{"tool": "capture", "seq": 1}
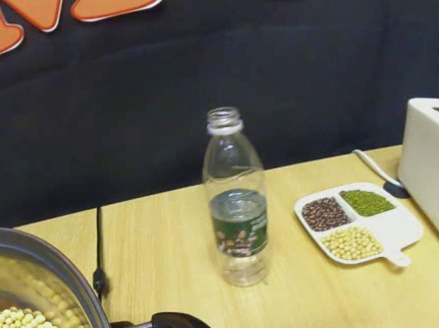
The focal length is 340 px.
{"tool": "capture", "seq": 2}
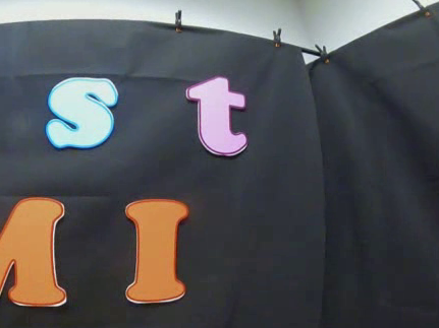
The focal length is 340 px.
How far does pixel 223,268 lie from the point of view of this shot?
34.4 inches
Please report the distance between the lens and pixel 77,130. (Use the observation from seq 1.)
21.9 inches
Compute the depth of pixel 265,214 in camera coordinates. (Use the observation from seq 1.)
12.6 inches
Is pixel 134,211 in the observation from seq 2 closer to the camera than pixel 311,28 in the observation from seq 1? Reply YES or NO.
NO
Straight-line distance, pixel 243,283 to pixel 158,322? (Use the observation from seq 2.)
10.9 inches
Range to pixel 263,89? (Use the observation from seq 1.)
24.4 inches
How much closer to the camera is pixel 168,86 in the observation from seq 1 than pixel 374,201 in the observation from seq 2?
13.6 inches
